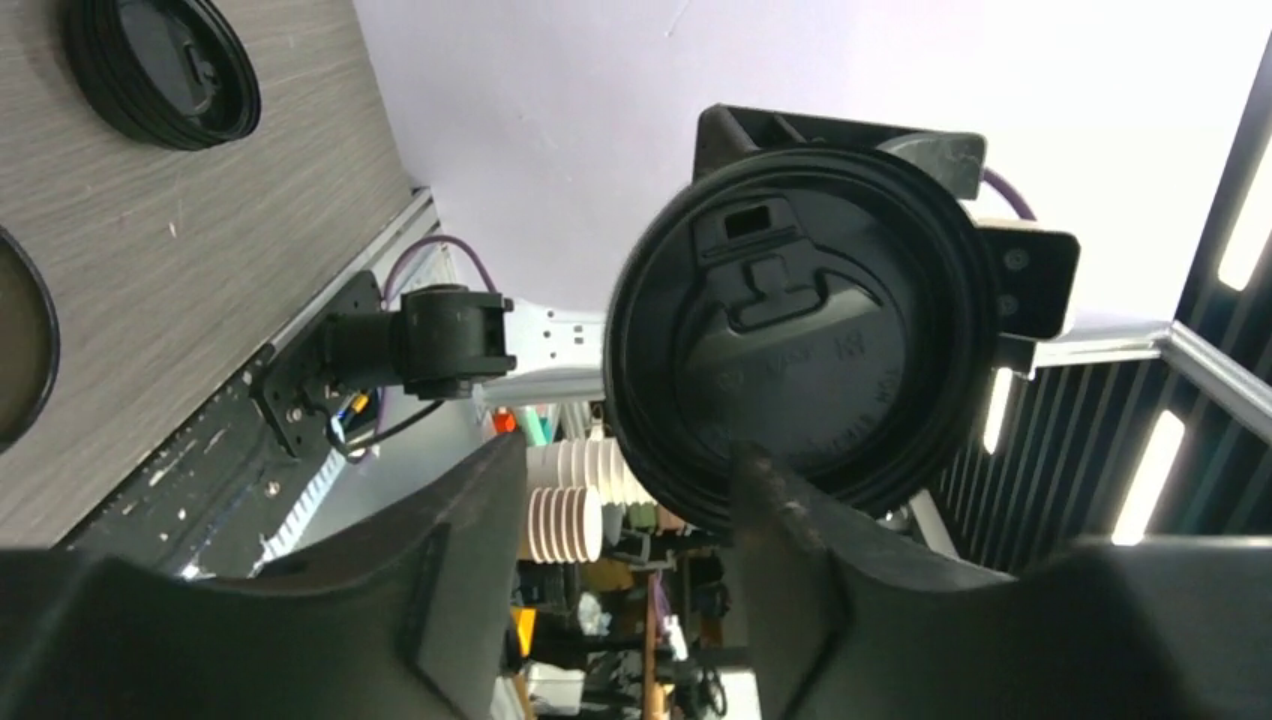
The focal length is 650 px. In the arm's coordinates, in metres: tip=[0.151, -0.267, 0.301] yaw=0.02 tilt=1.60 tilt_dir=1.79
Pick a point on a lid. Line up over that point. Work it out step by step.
Lid: at (795, 332)
Going straight down, the gripper lands: left of the picture
Gap right in the picture ≈ -0.011 m (measured in the arm's xy plane; from this camera angle, the point appears right of the landing spot)
Gap up in the picture ≈ 0.018 m
Picture right, in the arm's axes = (cos(yaw), sin(yaw)) = (cos(0.02), sin(0.02)) = (1.000, 0.020)
Picture up, in the arm's axes = (-sin(yaw), cos(yaw)) = (-0.020, 1.000)
Move = gap right × picture right + gap up × picture up = -0.011 × (1.000, 0.020) + 0.018 × (-0.020, 1.000) = (-0.011, 0.018) m
Goal = tip + move = (0.151, -0.267) + (-0.011, 0.018) = (0.140, -0.249) m
Distance to move = √((-0.011)² + 0.018²) = 0.021 m
Already lined up (within 0.02 m)? 0.021 ≥ 0.02, so no
